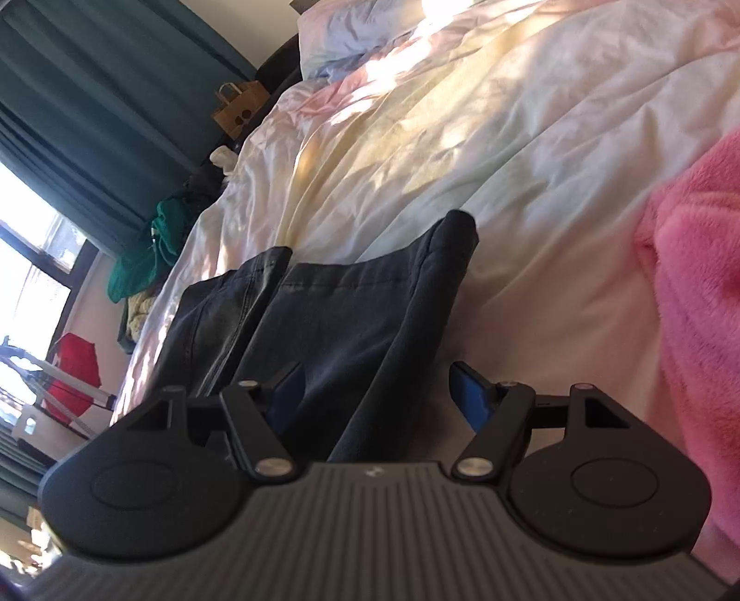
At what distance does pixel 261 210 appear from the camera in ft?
1.72

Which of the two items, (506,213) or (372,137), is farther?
(372,137)

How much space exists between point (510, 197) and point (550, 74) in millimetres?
151

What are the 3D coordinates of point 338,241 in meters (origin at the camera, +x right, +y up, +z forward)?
(-0.038, 0.046, 0.351)

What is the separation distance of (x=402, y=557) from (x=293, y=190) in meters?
0.48

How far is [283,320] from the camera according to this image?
301 millimetres

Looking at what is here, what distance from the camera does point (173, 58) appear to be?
1.36 meters

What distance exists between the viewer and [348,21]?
659 millimetres

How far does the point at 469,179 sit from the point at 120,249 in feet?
5.71

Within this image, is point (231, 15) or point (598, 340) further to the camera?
point (231, 15)

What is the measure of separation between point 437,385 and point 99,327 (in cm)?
193.5

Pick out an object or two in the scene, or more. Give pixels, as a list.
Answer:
- pink blanket (694, 301)

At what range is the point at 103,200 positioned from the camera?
1266 mm

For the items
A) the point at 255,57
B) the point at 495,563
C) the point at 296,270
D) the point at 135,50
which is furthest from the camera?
the point at 255,57

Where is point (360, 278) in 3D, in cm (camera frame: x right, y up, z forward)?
(-1.2, 0.6, 27.2)

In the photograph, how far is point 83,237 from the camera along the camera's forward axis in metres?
1.34

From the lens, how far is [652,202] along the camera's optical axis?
141mm

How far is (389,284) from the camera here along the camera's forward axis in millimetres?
247
